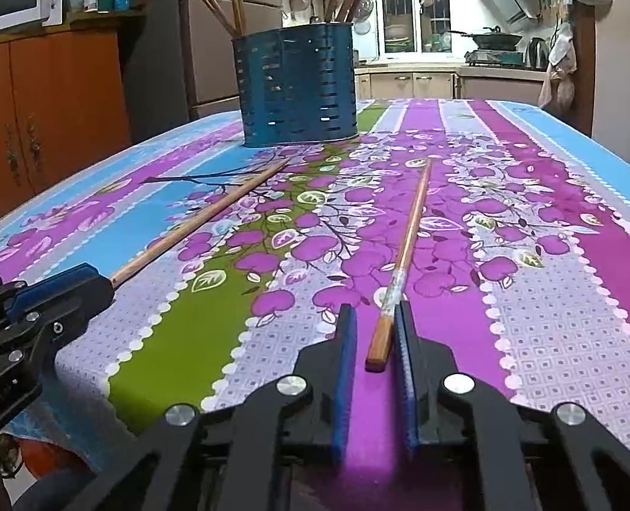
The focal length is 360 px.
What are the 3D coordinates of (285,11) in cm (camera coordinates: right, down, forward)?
(-31.5, -191.1, 240.5)

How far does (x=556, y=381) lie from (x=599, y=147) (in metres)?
0.371

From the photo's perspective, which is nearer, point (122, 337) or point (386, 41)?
point (122, 337)

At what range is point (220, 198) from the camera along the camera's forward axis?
0.280 metres

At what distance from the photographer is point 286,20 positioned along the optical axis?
245.0 cm

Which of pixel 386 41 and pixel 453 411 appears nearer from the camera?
pixel 453 411

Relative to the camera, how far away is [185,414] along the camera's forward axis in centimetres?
7.2

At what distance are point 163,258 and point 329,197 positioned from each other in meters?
0.119

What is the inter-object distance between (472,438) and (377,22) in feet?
12.543

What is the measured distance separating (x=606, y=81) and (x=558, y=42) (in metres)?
0.274

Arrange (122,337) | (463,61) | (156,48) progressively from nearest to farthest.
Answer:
(122,337) → (156,48) → (463,61)

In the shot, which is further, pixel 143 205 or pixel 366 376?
pixel 143 205

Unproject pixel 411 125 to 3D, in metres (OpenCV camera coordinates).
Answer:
(0.126, -0.175, 0.453)

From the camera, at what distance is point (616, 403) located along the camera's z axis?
7.6cm

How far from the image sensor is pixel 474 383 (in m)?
0.076

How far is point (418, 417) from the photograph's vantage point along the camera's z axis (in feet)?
0.237

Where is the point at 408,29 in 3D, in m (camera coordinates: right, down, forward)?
(0.862, -2.275, 3.054)

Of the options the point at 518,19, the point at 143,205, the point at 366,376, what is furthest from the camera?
the point at 518,19

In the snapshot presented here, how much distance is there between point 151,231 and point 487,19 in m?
3.535

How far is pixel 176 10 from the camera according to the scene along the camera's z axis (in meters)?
0.861

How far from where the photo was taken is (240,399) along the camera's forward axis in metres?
0.110

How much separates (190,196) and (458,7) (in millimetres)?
3685

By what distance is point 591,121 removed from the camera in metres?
1.098
